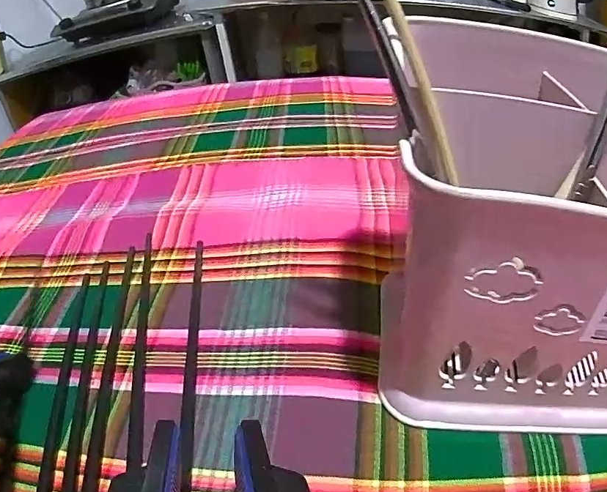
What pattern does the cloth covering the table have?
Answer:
Multicolored plaid
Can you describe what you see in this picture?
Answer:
Several dark chopstick-like sticks lie on a colorful cloth-covered table beside a pink utensil holder, with the tips of a black gripper at the bottom and cluttered shelves in the background.
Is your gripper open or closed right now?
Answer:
The gripper is open, with a gap between its two fingers.
In this picture, how far from the camera is the basket near x=536, y=301?
Answer:
About 134 millimeters
